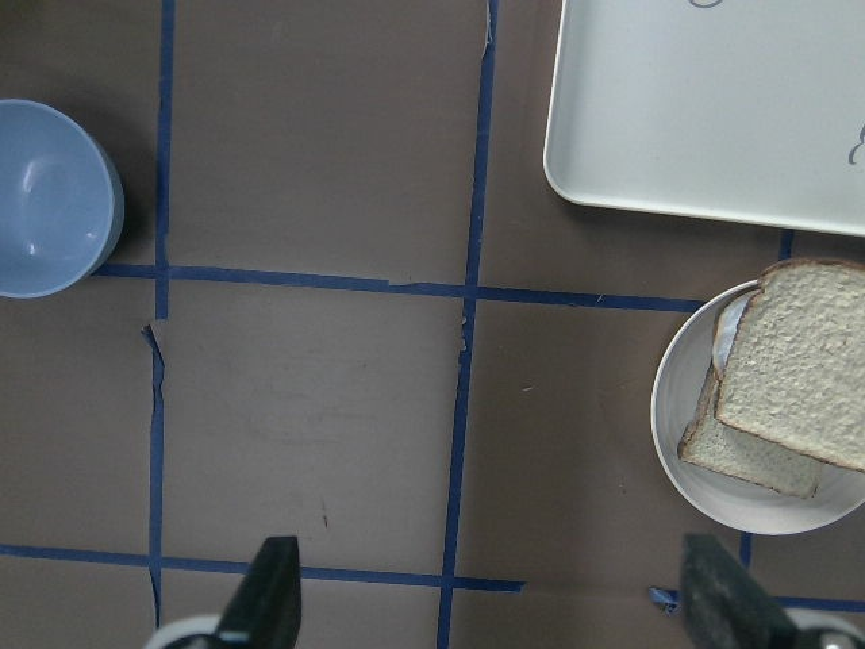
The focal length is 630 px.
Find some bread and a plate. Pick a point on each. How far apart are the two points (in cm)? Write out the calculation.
Bread: pixel (717, 446), depth ≈ 48.4 cm
Plate: pixel (749, 507), depth ≈ 49.1 cm
Gap in the image plane ≈ 5.7 cm
Depth gap = 49.1 − 48.4 = 0.7 cm
Total distance = √(gap in the image plane² + depth gap²) = √(5.7² + 0.7²) = 5.7 cm
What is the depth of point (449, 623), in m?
0.52
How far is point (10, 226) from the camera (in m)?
0.48
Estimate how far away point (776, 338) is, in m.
0.44
